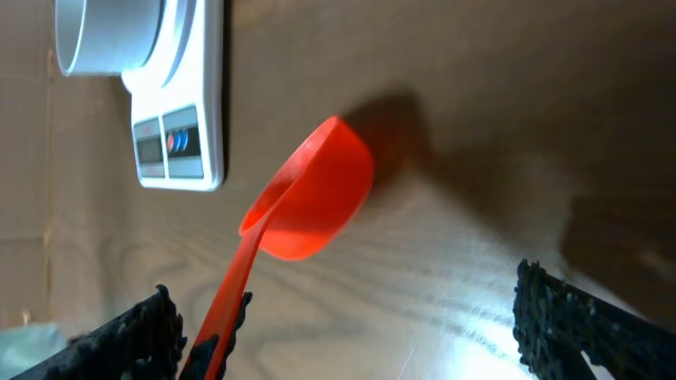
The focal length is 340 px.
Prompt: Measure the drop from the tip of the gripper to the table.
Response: 2.5 inches

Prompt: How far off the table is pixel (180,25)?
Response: 1.2 inches

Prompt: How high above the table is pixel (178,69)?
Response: 0.9 inches

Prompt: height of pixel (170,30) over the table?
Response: 1.4 inches

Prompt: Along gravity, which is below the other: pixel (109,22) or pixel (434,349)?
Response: Pixel (434,349)

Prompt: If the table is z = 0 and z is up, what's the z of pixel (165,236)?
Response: 0.0 inches

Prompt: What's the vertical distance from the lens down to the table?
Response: 5.2 inches

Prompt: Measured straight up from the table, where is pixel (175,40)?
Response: 1.2 inches

